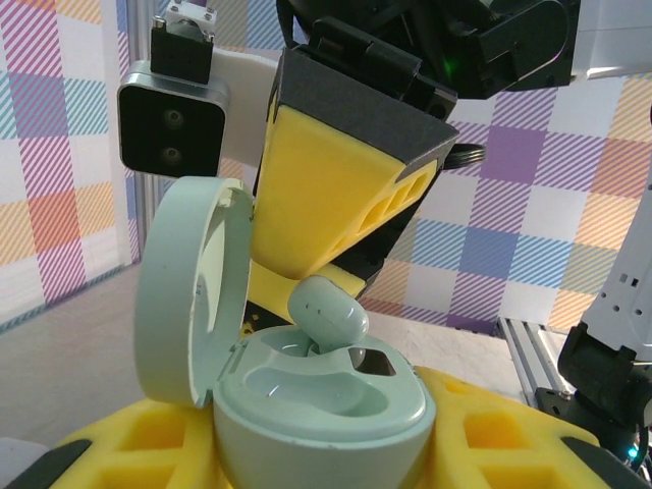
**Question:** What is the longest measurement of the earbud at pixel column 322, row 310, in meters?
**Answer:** I'd guess 0.018 m.

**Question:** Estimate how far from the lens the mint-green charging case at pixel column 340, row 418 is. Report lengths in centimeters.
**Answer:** It's 5.7 cm away.

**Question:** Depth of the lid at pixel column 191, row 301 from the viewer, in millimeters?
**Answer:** About 54 mm.

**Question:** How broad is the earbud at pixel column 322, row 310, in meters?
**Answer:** It's about 0.013 m across.

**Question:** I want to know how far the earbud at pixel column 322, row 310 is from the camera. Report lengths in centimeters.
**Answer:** 8.6 cm.

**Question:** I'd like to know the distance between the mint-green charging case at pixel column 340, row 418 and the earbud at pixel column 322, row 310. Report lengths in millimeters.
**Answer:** I get 31 mm.

